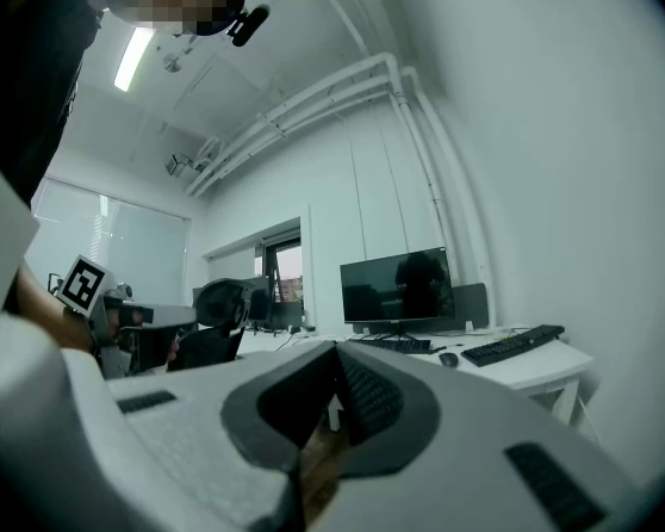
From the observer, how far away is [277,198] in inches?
71.56

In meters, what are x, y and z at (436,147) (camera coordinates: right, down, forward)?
(0.771, -0.881, 1.061)

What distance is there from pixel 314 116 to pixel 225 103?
1335 millimetres

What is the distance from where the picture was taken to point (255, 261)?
6.963 ft

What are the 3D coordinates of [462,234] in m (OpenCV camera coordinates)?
(0.810, -0.190, 0.953)

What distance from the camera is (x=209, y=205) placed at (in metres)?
2.712

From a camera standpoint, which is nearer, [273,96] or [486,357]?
[486,357]

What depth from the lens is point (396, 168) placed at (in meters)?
1.220

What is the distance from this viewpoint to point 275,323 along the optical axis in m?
1.488

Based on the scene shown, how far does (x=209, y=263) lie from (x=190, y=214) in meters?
0.862

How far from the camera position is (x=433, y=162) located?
1.071 metres

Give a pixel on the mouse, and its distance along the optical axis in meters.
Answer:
(446, 360), 0.503 meters

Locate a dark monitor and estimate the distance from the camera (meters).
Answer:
[396, 291], 0.932 meters

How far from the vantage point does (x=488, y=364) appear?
423 millimetres

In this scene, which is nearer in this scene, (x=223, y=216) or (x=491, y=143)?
(x=491, y=143)

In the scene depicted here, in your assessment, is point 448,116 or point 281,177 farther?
point 281,177

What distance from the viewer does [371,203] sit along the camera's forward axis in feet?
4.267

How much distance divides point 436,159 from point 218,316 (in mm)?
1564

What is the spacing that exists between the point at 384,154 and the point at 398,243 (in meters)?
0.764
